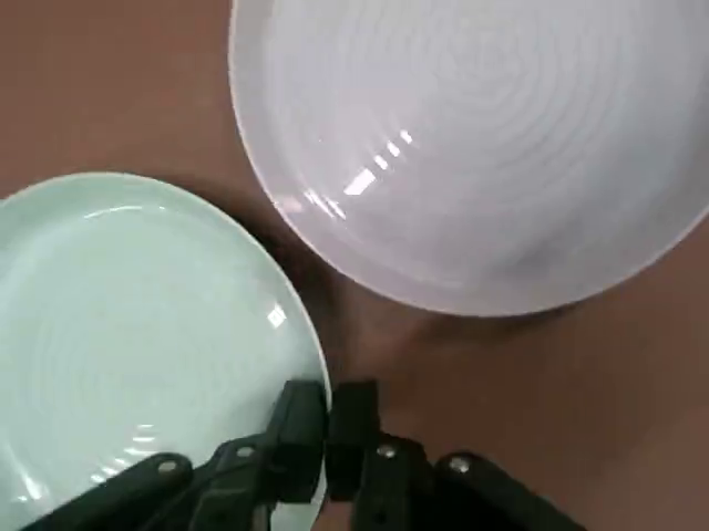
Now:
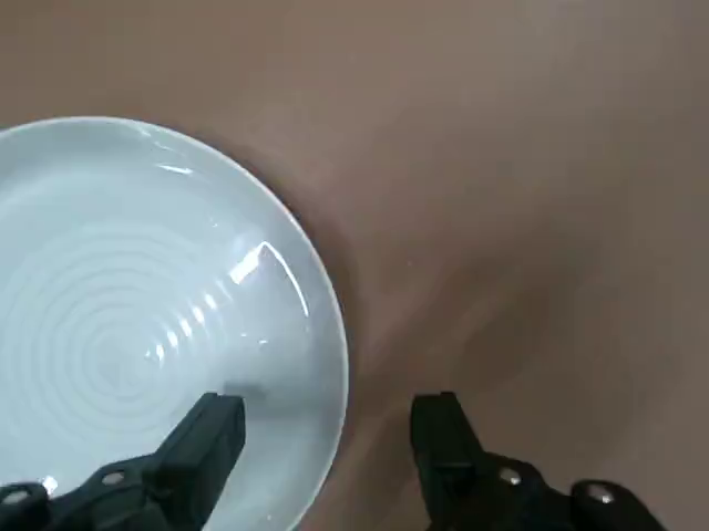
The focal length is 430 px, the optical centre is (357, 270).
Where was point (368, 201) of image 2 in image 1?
out of view
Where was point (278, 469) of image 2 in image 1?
[650, 182]
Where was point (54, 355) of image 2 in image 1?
[410, 63]
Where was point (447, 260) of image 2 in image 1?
out of view
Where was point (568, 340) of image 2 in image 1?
out of view
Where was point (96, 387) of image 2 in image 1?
[451, 97]
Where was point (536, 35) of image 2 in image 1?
out of view
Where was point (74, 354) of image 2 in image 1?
[431, 62]
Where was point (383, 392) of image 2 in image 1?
out of view
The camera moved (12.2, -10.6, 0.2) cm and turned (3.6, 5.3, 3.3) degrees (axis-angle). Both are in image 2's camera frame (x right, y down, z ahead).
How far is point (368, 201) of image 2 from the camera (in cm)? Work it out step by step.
Match in image 1: out of view, so can't triangulate
Depth ≈ 16.9 cm
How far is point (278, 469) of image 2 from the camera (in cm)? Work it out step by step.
Match in image 1: (650, 182)
Lens distortion: small
Corrected for the turn = (650, 182) rotated by (-3.6, -5.3, -3.3) degrees = (588, 199)
Shift in x = 588 - 278 = 310 px
Pixels from centre = 588 - 357 = 231 px
Depth = (focal length × move right - pixels from centre × move ahead) / shift = (430 × 12.2 - 231 × 0.2) / 310 = (5246 - 46.2) / 310 = 5199.8 / 310 = 16.8 cm
